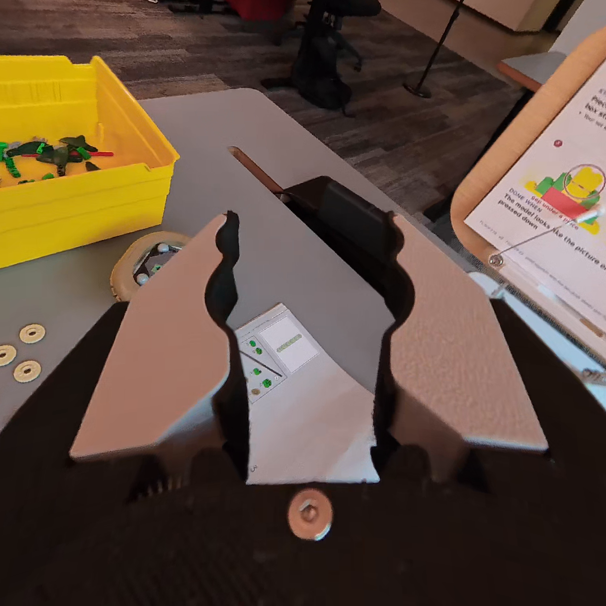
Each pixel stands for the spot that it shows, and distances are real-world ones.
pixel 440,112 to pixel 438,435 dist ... 322.4 cm
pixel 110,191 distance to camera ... 36.1 cm
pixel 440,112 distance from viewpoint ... 273.0 cm
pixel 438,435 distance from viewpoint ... 6.9 cm
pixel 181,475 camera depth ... 7.3 cm
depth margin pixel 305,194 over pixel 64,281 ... 17.3 cm
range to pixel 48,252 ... 38.2 cm
